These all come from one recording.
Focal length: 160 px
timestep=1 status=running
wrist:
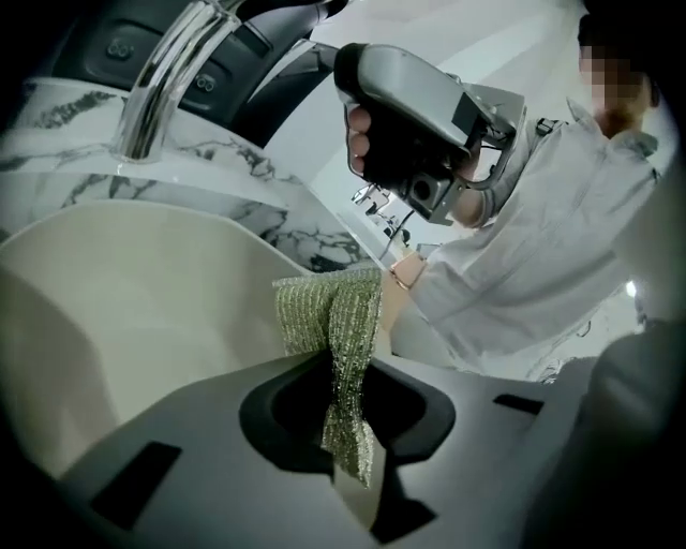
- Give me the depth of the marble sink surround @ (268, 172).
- 0.226 m or so.
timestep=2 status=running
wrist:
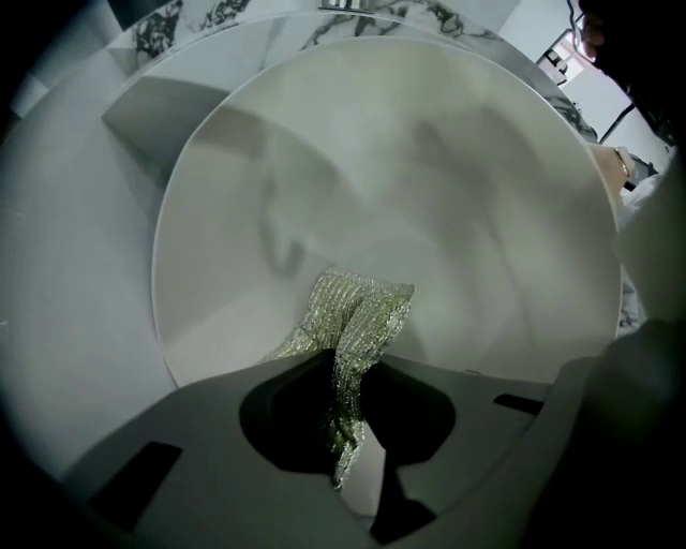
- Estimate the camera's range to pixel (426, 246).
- 0.108 m or so.
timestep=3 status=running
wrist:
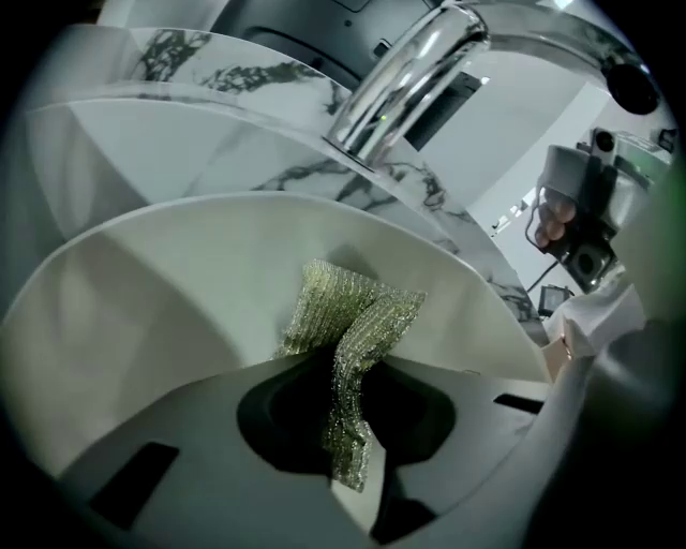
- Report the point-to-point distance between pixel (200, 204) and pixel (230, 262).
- About 0.031 m.
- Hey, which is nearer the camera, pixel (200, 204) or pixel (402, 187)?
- Pixel (200, 204) is nearer the lens.
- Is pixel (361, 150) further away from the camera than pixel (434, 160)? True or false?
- false
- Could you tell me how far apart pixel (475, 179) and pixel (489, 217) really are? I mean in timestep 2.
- About 0.033 m apart.
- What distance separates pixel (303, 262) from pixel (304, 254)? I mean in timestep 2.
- It's about 0.005 m.
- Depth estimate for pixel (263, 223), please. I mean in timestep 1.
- Roughly 0.207 m.
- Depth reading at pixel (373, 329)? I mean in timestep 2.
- Roughly 0.088 m.
